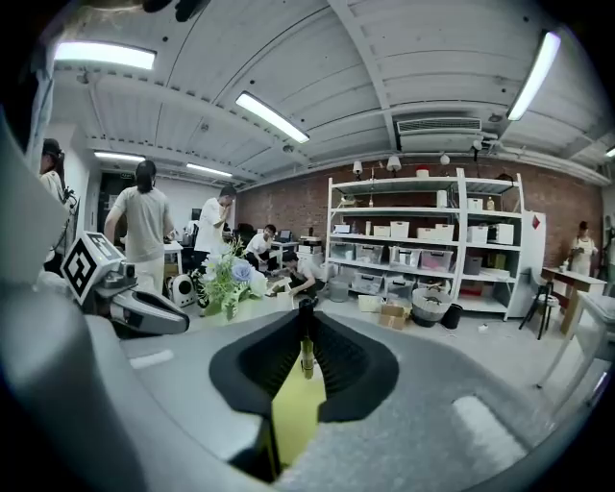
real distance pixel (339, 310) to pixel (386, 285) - 74 cm.
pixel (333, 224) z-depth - 295 cm.
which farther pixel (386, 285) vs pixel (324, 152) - Pixel (324, 152).
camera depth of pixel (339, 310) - 183 cm.
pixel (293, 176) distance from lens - 357 cm.
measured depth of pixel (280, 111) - 173 cm.
